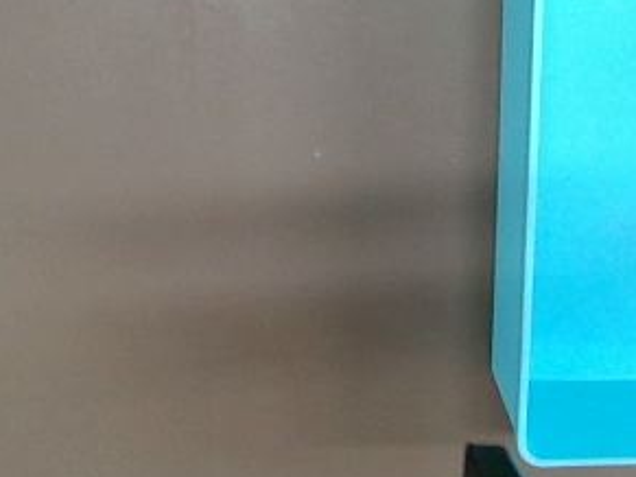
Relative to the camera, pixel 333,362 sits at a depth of 0.585 m.
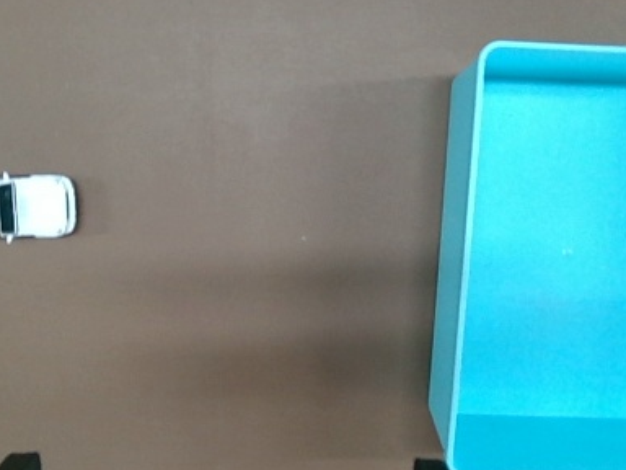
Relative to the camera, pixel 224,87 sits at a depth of 0.527 m.
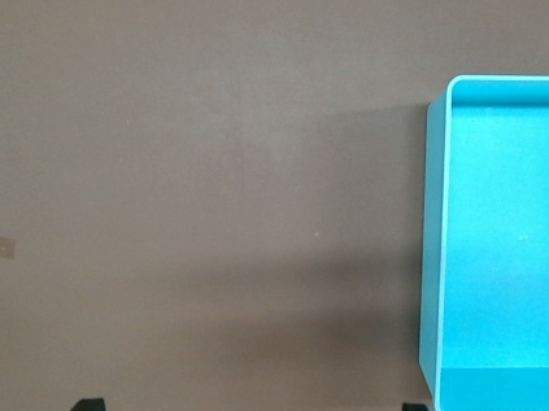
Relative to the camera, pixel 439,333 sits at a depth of 0.458 m.
